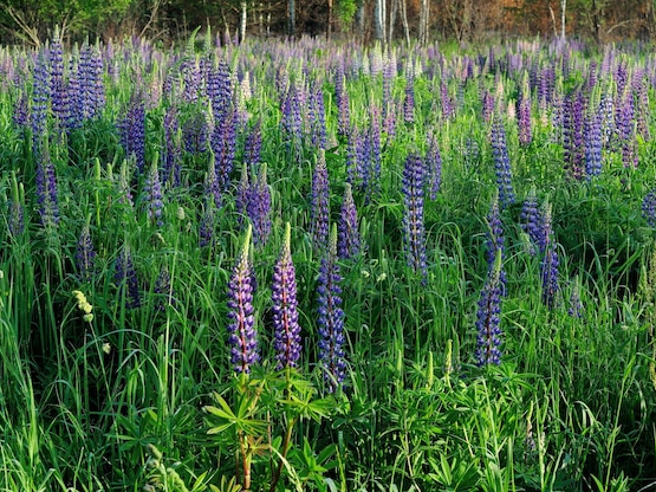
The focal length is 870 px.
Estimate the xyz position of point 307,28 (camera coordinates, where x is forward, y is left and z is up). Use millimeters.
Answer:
(28845, 669, 7228)

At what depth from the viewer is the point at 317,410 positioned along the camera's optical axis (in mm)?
2321

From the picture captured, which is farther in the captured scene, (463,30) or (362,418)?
(463,30)

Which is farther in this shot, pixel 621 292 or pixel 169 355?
pixel 621 292

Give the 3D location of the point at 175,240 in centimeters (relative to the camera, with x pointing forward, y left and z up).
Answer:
(380, 67, 2)

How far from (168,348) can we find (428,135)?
244 cm

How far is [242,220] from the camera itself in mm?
4082

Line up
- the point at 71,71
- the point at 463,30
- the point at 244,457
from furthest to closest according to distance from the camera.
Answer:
the point at 463,30, the point at 71,71, the point at 244,457

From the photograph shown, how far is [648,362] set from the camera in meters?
3.15

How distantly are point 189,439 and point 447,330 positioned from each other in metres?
1.22

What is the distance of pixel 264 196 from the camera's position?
3859mm

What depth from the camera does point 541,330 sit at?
331 cm

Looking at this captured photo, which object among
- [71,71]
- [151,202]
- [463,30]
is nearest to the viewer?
[151,202]

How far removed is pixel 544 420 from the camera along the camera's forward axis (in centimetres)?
293

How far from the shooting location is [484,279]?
12.5 feet

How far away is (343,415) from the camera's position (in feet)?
9.21

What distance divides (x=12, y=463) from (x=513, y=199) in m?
3.09

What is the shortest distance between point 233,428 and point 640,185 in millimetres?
3517

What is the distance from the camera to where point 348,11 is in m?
23.0

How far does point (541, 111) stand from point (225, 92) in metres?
2.69

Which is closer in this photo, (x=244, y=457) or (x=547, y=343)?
(x=244, y=457)

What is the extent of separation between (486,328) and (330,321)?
54 cm

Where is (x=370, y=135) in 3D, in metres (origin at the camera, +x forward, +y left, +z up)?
(5.08, -0.25, 0.65)
